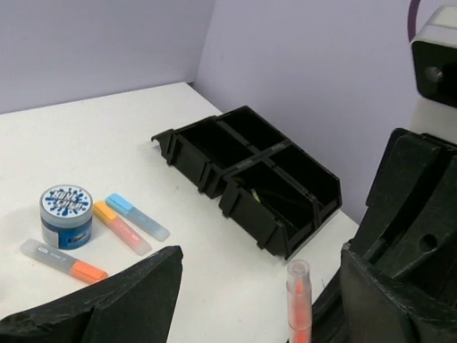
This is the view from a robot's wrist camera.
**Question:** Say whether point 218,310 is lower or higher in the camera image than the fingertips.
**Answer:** lower

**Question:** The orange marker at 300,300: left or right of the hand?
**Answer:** right

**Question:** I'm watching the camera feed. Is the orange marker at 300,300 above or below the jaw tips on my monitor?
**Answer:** below

